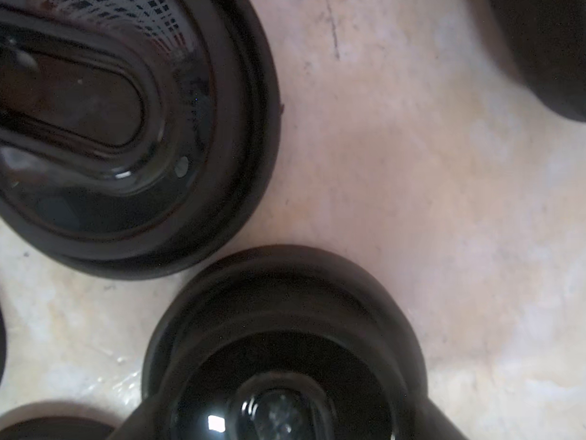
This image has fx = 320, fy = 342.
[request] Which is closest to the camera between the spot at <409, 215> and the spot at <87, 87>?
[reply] the spot at <87, 87>
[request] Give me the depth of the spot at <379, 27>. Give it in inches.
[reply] 3.7 inches
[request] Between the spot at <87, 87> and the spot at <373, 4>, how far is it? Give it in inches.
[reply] 3.1 inches
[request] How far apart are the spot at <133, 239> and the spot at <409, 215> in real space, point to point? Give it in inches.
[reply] 3.2 inches
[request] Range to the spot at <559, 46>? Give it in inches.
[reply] 2.9 inches
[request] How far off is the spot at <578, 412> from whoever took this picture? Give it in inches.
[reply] 4.5 inches
